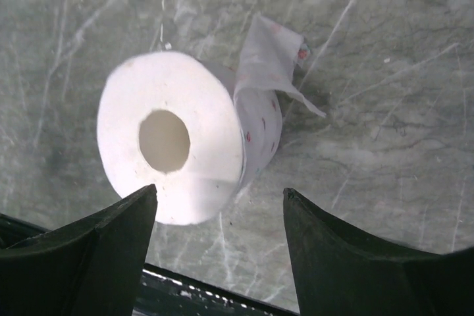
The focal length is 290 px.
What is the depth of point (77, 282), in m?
0.074
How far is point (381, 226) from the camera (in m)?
0.250
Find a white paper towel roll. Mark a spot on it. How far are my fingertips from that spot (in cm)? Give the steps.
Where the fingertips would meet: pixel (217, 192), depth ≈ 14.9 cm
White paper towel roll: pixel (189, 118), depth ≈ 16.9 cm
Ahead = object depth - fingertip depth = 16.9 - 14.9 = 2.0 cm
Right of the fingertips ≈ -1.7 cm
Down from the fingertips ≈ -4.1 cm
Distance = sqrt(ahead^2 + right^2 + down^2) = sqrt(2.0^2 + (-1.7)^2 + (-4.1)^2) = 4.9 cm
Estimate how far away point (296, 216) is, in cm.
11.5
